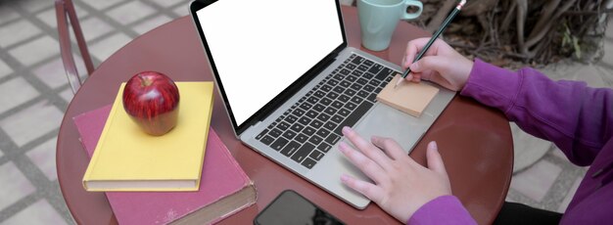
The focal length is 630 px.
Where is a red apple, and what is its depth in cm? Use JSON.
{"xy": [152, 102], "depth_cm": 79.7}
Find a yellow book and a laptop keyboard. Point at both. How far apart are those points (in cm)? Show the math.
Yellow book: at (153, 152), depth ≈ 80.1 cm
Laptop keyboard: at (327, 111), depth ≈ 90.6 cm
Gap in the image plane ≈ 23.3 cm
Depth gap = 90.6 - 80.1 = 10.5 cm
Straight-line distance = sqrt(gap in the image plane^2 + depth gap^2) = sqrt(23.3^2 + 10.5^2) = 25.6 cm
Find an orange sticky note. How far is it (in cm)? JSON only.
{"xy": [407, 96], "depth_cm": 92.3}
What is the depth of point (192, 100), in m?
0.89
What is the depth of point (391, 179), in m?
0.79
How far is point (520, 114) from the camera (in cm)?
93.7
